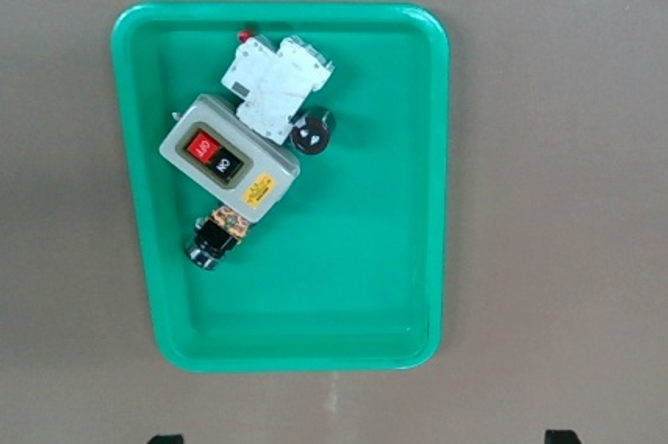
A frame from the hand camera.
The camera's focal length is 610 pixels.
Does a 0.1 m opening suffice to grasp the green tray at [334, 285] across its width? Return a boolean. false
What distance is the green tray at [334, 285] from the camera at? Close to 58.0 cm.
